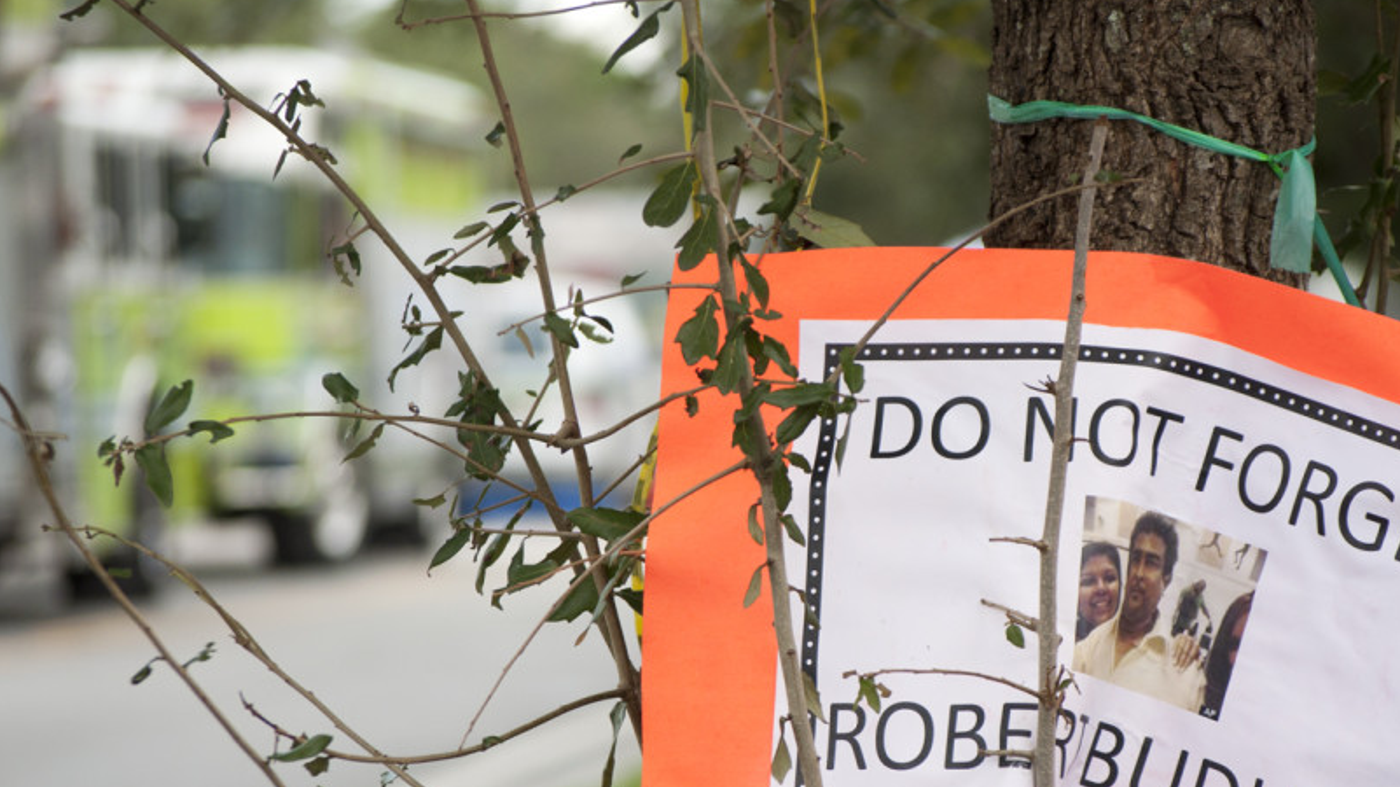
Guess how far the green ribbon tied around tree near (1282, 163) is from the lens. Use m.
Its depth is about 1.055 m.
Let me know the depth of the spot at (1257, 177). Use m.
Estimated at 1.058 m.
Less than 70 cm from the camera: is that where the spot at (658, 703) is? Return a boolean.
False
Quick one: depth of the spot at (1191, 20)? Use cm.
It's about 104.5 cm away.
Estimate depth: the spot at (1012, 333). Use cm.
103.8 cm, roughly.
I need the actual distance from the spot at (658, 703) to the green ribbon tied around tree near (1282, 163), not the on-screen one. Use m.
I'd say 0.310 m.
